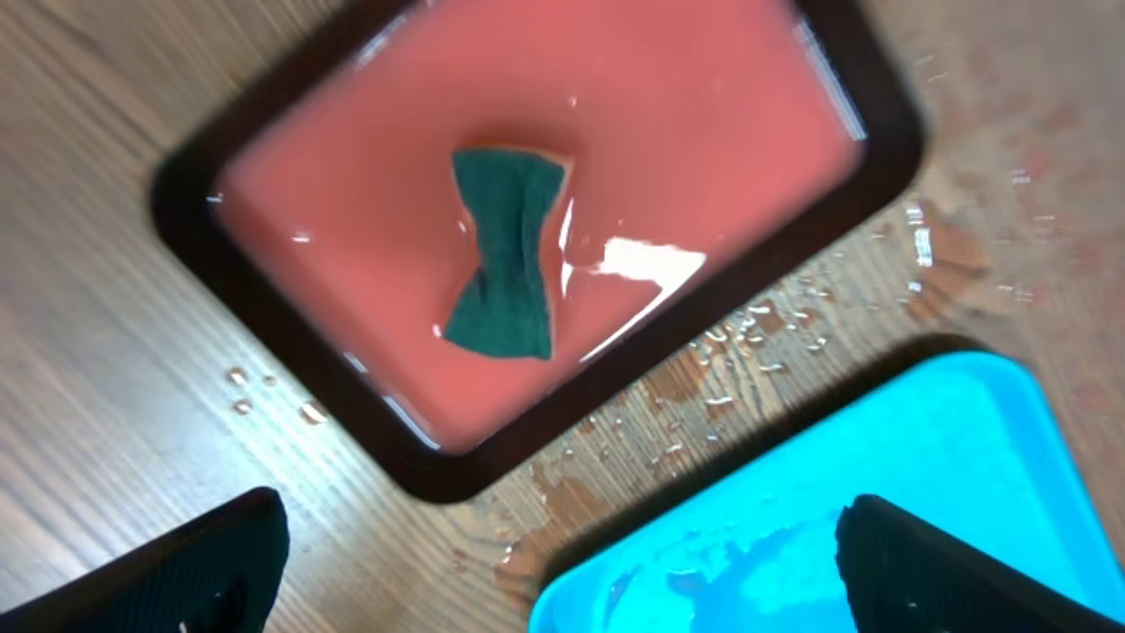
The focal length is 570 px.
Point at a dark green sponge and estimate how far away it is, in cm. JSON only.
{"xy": [507, 250], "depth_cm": 24.1}
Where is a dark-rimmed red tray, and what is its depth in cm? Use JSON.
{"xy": [704, 159], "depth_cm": 25.6}
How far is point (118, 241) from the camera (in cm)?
25.9
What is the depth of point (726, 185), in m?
0.259
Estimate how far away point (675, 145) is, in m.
0.253
